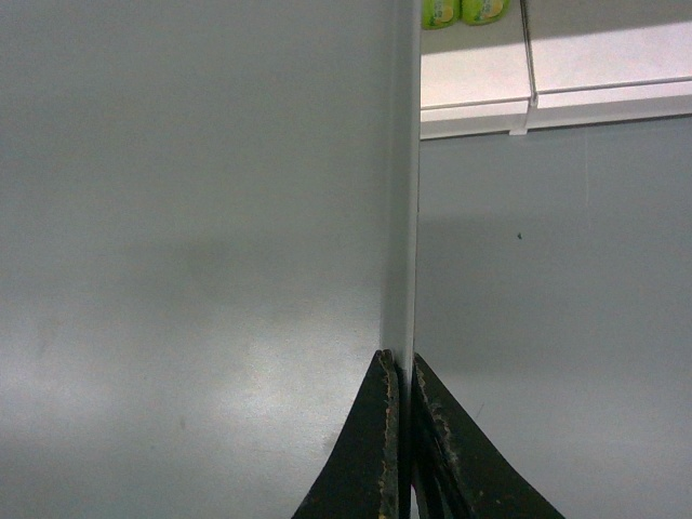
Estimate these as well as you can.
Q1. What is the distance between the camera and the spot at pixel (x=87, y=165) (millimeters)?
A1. About 144 mm.

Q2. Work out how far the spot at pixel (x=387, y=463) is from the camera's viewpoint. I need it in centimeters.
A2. That's 6.6 cm.

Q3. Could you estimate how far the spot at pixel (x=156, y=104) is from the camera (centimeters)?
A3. The spot at pixel (x=156, y=104) sits about 14.3 cm away.

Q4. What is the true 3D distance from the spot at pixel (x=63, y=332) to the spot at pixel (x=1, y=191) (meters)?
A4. About 0.060 m.

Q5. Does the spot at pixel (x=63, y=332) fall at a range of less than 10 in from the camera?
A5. Yes.

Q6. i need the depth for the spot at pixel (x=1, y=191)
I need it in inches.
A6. It's 5.8 in away.

